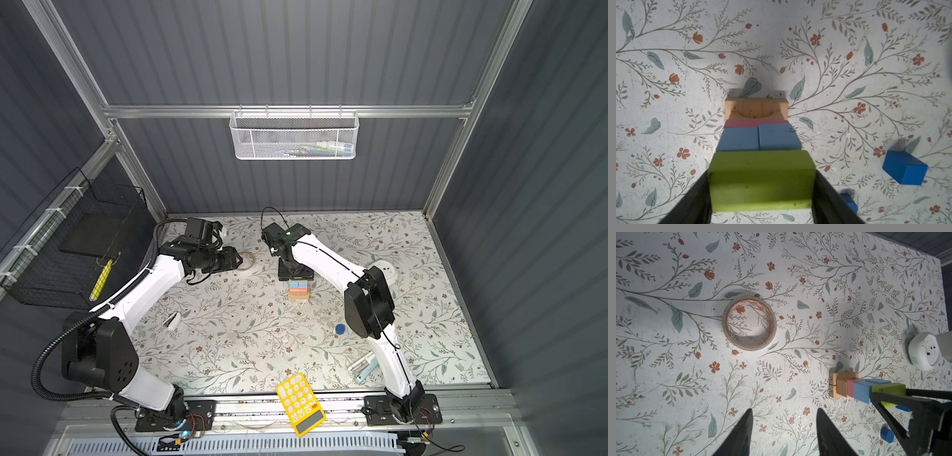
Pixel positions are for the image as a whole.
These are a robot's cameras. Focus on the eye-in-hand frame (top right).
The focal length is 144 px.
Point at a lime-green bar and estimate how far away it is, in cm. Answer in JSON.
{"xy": [761, 192], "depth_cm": 8.3}
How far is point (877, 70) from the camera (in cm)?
18.5
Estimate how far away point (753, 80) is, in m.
0.178
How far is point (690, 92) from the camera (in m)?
0.176
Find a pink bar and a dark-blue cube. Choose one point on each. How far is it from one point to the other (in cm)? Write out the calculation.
Pink bar: pixel (756, 123), depth: about 13.4 cm
Dark-blue cube: pixel (904, 170), depth: about 18.9 cm
Difference across the image: about 20.5 cm
Depth difference = 18.9 - 13.4 = 5.5 cm
Total distance = sqrt(difference across the image^2 + depth difference^2) = sqrt(20.5^2 + 5.5^2) = 21.2 cm
